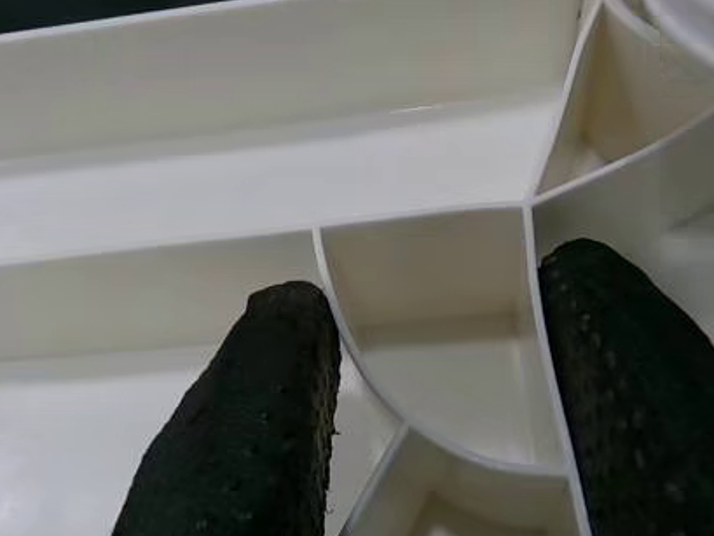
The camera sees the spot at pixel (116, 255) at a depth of 11.7cm.
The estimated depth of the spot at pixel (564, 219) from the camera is 9.7cm.
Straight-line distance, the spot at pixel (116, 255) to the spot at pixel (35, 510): 4.9cm.
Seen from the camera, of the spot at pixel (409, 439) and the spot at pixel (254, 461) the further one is the spot at pixel (409, 439).
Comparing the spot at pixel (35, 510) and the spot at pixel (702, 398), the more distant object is the spot at pixel (35, 510).
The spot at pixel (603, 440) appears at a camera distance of 7.1cm.
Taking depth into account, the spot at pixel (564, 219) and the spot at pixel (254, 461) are 5.6cm apart.
